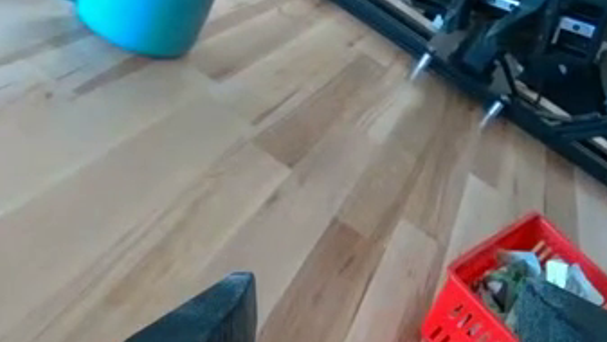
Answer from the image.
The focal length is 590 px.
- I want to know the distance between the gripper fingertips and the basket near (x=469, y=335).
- Around 0.247 metres.
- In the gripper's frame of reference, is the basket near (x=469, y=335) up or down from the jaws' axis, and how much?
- 0.132 metres down.
